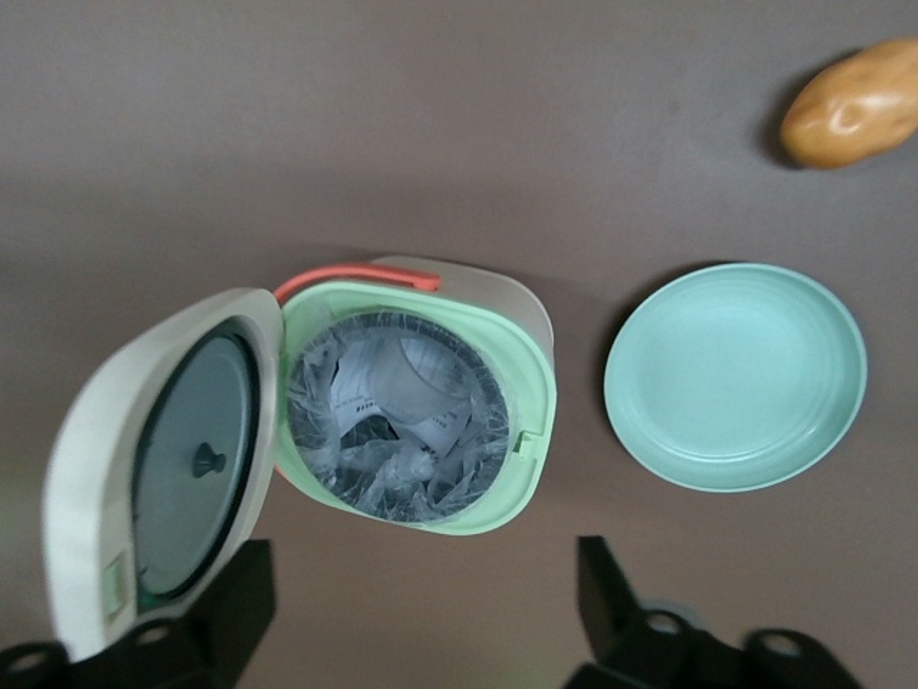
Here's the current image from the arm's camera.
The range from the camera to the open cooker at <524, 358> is 0.317 m.
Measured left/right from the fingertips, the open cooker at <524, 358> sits 0.043 m right.
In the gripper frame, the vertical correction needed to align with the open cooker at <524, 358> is 0.025 m up.
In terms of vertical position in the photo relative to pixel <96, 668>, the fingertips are further up.
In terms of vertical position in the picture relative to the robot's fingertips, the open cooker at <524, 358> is further up.
